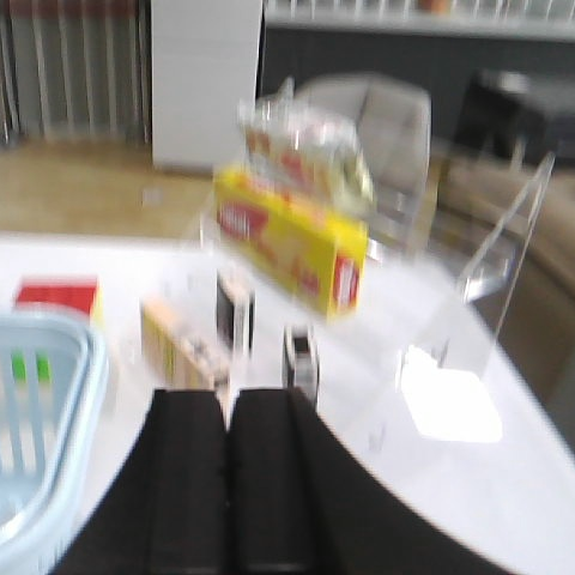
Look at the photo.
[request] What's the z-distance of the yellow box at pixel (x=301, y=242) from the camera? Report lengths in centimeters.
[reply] About 53.5 cm.
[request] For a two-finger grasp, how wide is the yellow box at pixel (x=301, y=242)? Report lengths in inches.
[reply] About 3.2 in.
